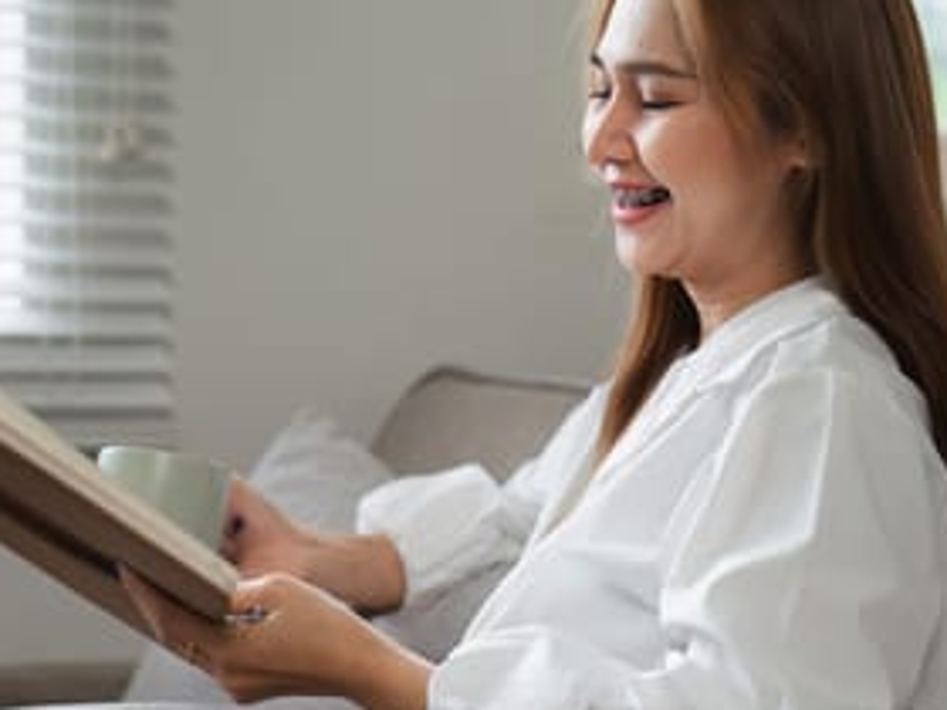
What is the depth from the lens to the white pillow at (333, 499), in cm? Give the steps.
Edge pixels: (125, 697), (453, 465)
True size across the line of sight: about 39.0 cm
Size in pixels = sqrt((453 - 125)^2 + (697 - 465)^2) = 402 px
Focal length: about 1930 px
Depth = focal length * true size / size in pixels = 1930 * 39.0 / 402 = 187.2 cm
